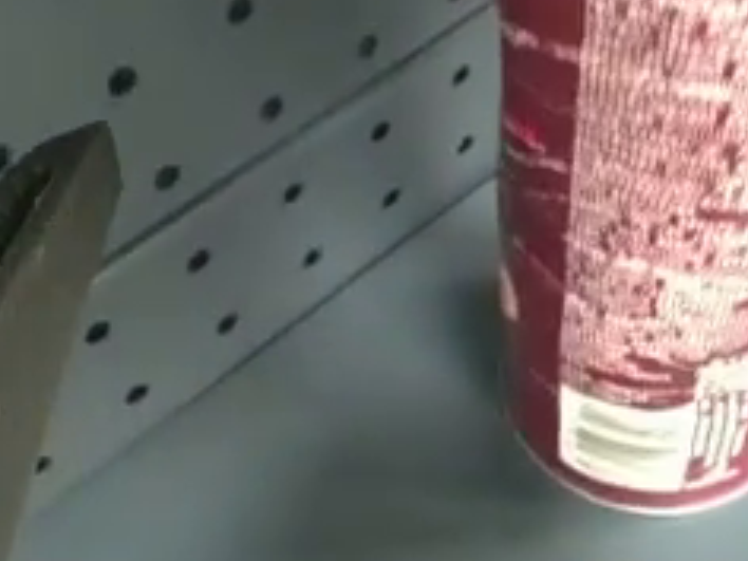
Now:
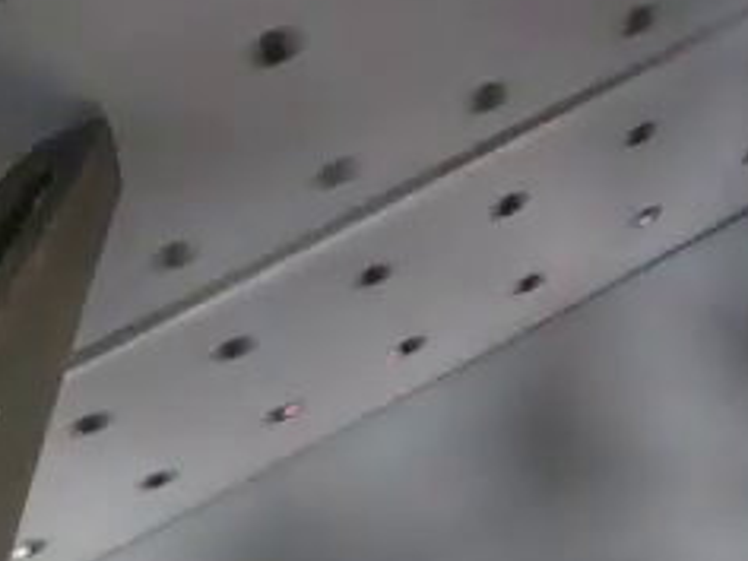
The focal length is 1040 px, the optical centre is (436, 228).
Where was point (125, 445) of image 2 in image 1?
out of view
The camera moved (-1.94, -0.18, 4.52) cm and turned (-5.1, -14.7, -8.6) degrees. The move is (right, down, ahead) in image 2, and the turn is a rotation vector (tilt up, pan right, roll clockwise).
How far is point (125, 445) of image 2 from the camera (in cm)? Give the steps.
In image 1: out of view, so can't triangulate
Depth by eye: about 16.7 cm
